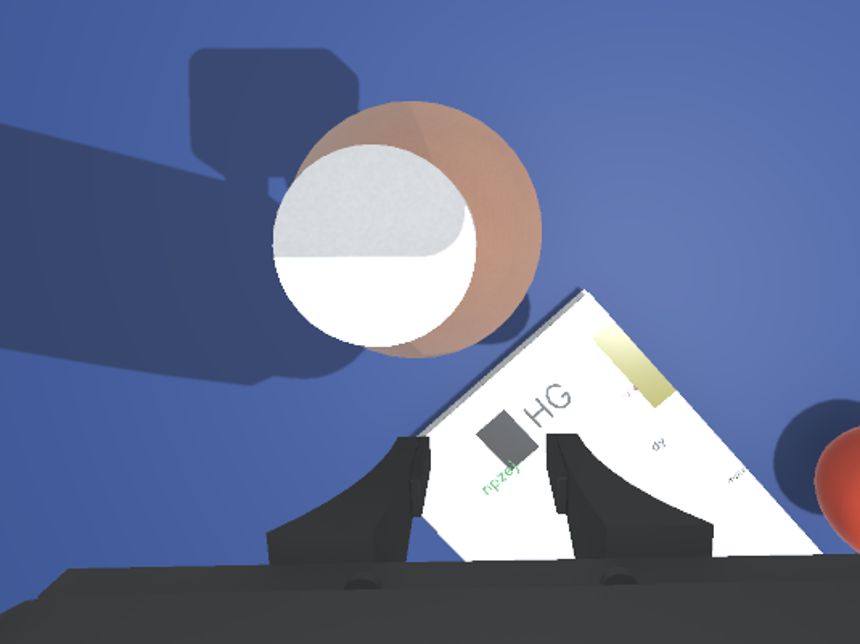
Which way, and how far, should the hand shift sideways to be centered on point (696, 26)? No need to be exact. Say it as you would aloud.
eighty-eight millimetres right
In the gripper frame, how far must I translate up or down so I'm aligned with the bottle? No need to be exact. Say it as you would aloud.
fifty-seven millimetres up
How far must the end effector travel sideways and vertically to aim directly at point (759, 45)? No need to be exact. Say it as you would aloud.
one hundred fourteen millimetres right, then one hundred twenty-three millimetres up
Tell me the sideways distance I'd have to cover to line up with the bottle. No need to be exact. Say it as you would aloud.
twelve millimetres left
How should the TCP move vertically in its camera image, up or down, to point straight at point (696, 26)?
up
